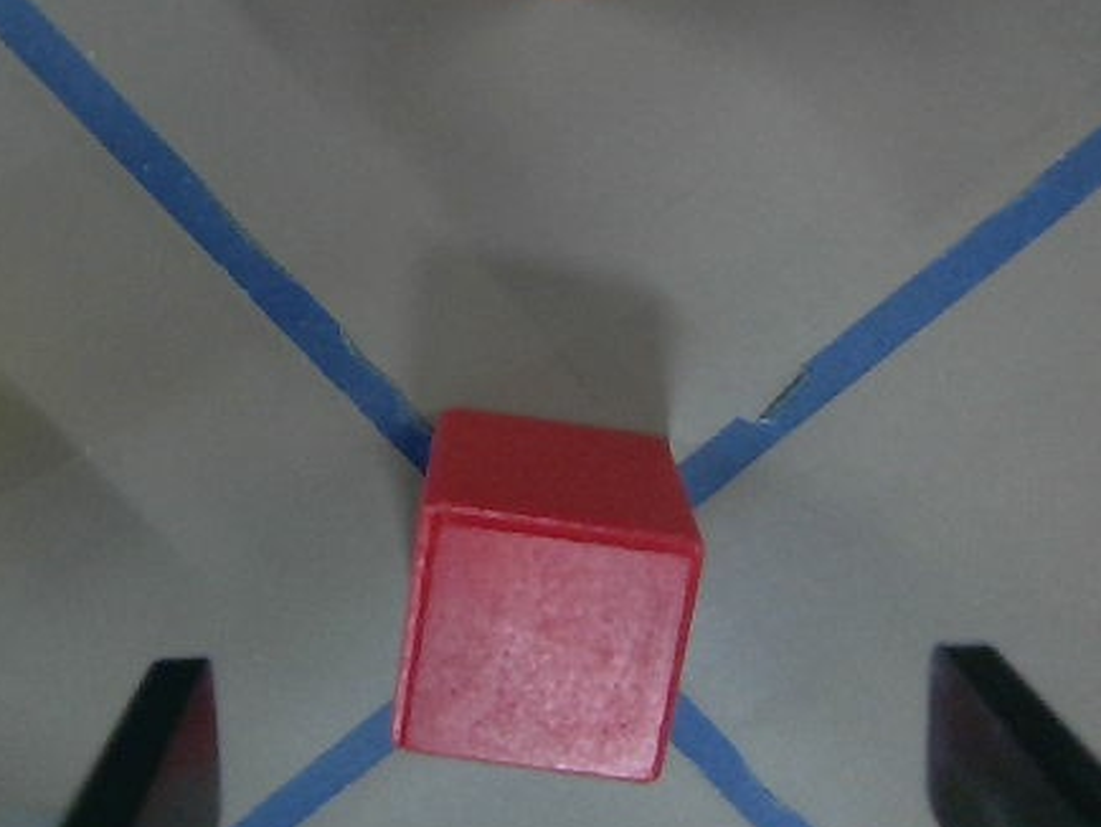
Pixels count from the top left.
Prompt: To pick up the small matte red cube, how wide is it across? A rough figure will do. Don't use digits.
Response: Five centimetres.

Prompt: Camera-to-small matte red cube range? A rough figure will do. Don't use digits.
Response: Twenty centimetres.

